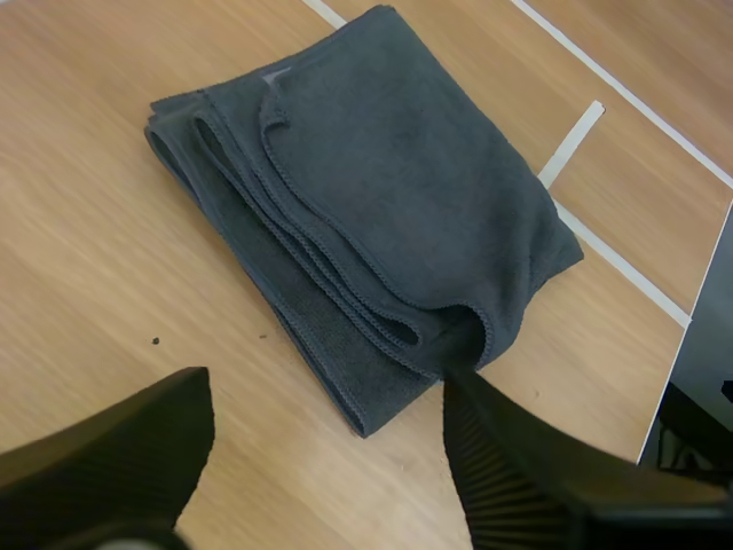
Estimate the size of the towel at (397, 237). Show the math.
Real size ≈ 20.4 cm
Endpoints: (273, 63), (487, 362)
Size in the image = √((487 − 273)² + (362 − 63)²) = 368 px
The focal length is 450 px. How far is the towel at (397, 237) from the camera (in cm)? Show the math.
Distance = focal length × real size ÷ size in the image = 450 × 20.4 ÷ 368 = 24.9 cm
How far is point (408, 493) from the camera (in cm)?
21.3
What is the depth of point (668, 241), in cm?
33.7
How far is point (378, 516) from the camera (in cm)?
20.6
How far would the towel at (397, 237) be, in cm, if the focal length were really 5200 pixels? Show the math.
Distance = focal length × real size ÷ size in the image = 5200 × 20.4 ÷ 368 = 288.3 cm
